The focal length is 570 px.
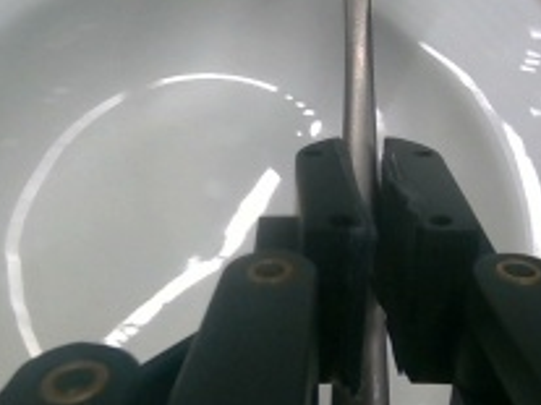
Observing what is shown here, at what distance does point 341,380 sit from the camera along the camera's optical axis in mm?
88

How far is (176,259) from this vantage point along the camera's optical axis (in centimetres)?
15.7

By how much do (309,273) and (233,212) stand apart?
8.3 cm

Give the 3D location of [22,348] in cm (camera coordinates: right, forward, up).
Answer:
(-6.2, 14.7, -3.7)

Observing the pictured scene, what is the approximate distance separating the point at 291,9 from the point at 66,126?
7.0cm

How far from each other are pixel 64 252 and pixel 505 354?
0.12 m

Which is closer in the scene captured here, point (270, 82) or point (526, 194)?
point (526, 194)

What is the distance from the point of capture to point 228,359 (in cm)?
6.4

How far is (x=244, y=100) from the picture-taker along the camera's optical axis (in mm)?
168

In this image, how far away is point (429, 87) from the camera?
15.5 centimetres

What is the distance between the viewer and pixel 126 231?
158mm

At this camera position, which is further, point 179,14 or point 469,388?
point 179,14

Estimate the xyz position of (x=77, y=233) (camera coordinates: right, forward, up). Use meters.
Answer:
(-0.051, 0.157, -0.009)

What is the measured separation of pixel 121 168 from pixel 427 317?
105 mm

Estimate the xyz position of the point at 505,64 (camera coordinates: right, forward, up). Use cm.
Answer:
(6.3, 14.9, 3.7)

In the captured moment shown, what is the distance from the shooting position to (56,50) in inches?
6.24

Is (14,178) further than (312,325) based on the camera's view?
Yes

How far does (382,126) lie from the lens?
164 mm

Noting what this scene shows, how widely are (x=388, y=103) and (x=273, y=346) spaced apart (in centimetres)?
11.2

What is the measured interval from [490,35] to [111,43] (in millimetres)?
103

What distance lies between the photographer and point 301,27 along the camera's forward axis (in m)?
0.16

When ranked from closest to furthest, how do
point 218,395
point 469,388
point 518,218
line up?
point 218,395 < point 469,388 < point 518,218

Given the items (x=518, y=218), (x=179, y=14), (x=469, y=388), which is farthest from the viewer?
(x=179, y=14)
